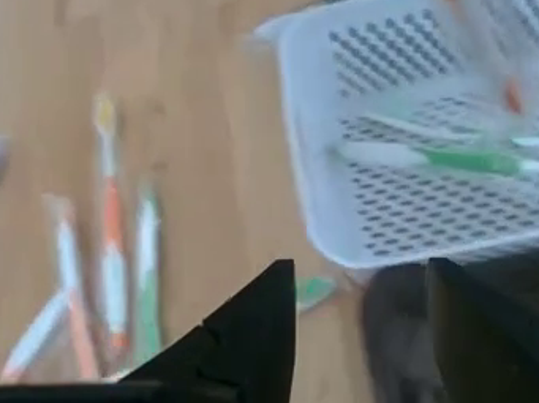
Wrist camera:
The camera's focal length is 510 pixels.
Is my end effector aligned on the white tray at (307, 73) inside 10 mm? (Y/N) N.
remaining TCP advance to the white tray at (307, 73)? 20.3 cm.
